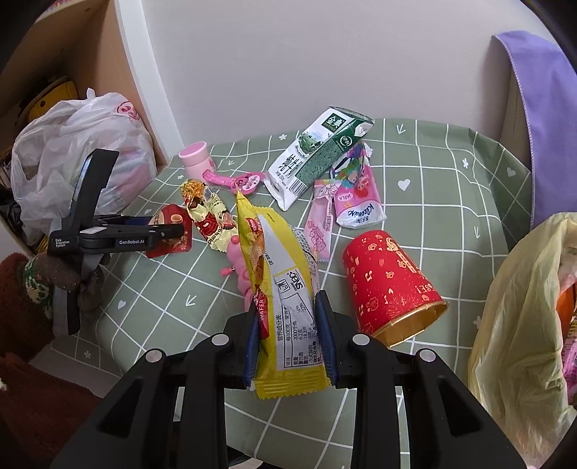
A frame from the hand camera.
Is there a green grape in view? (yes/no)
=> no
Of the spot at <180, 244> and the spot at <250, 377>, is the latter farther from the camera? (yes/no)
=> no
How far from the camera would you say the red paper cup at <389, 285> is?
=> 138 millimeters
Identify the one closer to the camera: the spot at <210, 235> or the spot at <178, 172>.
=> the spot at <210, 235>
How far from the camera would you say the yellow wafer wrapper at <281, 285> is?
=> 104 millimeters
